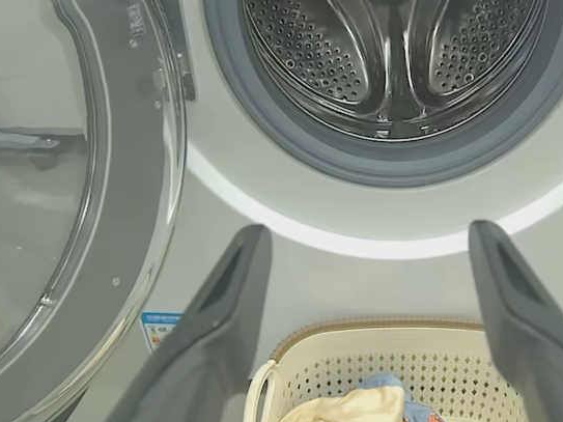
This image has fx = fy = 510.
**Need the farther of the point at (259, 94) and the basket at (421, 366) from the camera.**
My answer is the basket at (421, 366).

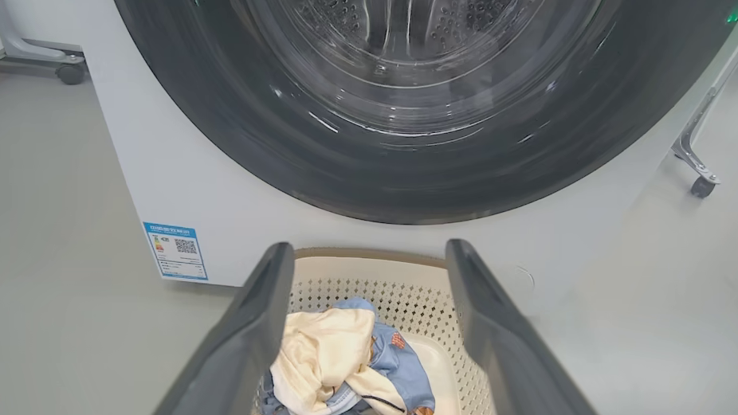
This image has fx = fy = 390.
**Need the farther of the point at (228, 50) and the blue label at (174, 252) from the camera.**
My answer is the blue label at (174, 252).

